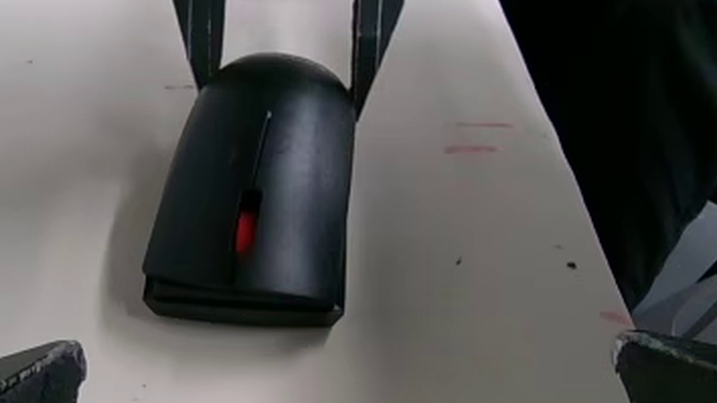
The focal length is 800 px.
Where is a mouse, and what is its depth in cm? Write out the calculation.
Location: (250, 223)
Edges: (166, 182), (348, 195)
Size in pixels = sqrt((348 - 166)**2 + (195 - 182)**2) = 182 px
Actual size ~ 5.5 cm
Depth = focal length * actual size / size in pixels = 800 * 5.5 / 182 = 24.2 cm
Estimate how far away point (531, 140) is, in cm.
30.6
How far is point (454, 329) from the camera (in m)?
0.227
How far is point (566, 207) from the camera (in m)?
0.274
